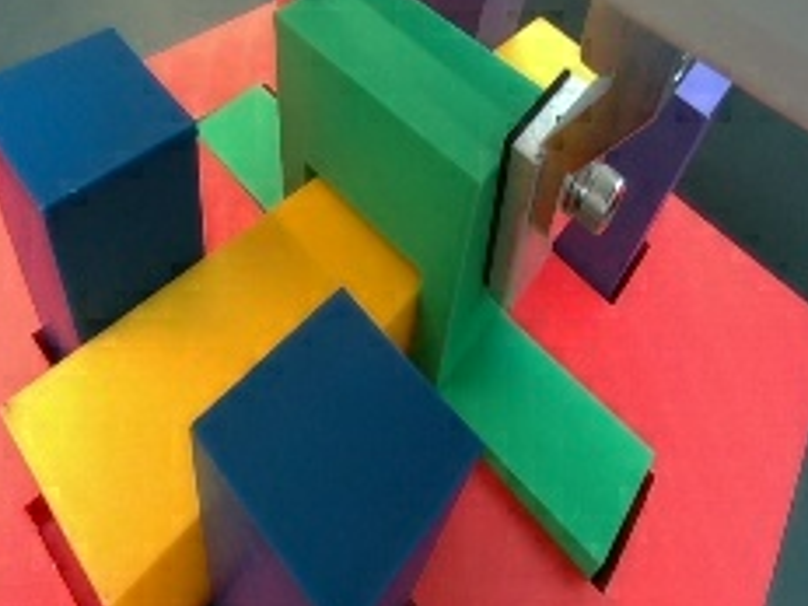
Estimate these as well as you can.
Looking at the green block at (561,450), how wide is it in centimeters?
3.1 centimetres
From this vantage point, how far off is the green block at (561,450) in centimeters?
13.7 centimetres
